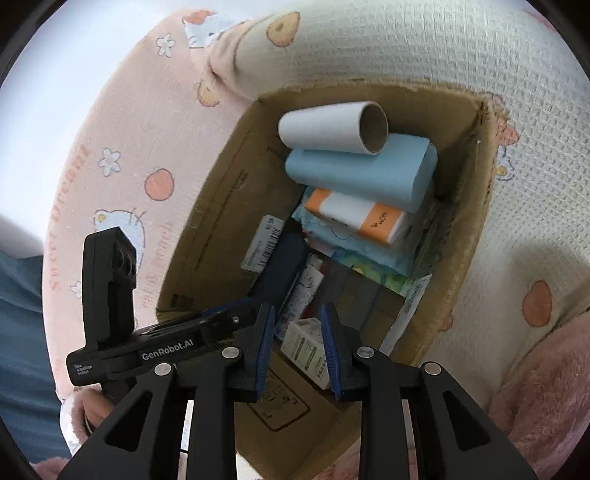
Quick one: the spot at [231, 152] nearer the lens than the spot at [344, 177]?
no

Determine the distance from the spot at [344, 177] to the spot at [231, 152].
I'd say 13.2 centimeters.

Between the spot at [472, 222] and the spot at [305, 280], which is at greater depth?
The spot at [305, 280], I'd say.

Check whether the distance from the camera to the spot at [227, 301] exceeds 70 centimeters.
no

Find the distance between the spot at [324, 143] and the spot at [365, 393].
About 18.1 centimeters apart.

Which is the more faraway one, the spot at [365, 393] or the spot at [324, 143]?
The spot at [324, 143], by depth.

